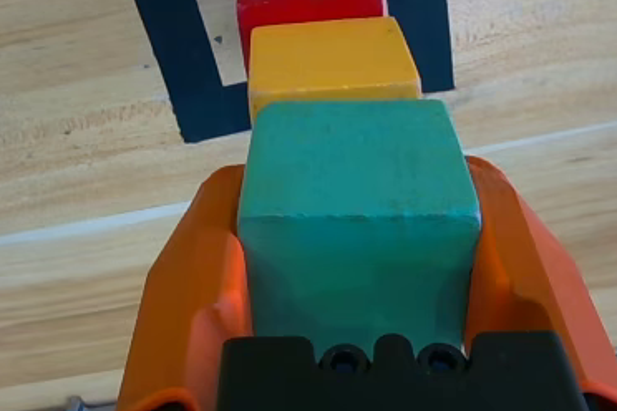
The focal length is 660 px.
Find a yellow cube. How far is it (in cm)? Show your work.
Position in the image: (334, 60)
Edge pixels: (248, 74), (408, 53)
Size in the image = √((408 − 248)² + (74 − 53)²) = 161 px
Real size ≈ 3.9 cm
Depth = focal length × real size ÷ size in the image = 660 × 3.9 ÷ 161 = 16.0 cm
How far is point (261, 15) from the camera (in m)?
0.177
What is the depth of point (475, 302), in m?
0.116
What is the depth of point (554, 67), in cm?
23.4
